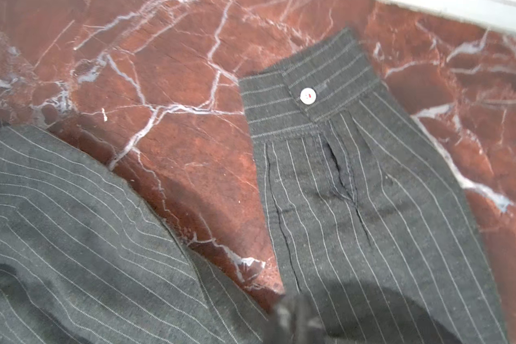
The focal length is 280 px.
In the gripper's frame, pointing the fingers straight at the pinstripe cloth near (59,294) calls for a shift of 18.5 cm left and 11.1 cm down.
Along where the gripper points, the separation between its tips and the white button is 14.8 cm.
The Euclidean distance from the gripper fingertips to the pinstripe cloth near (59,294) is 23.3 cm.
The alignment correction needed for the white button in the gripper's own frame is 1.6 cm right and 2.6 cm up.
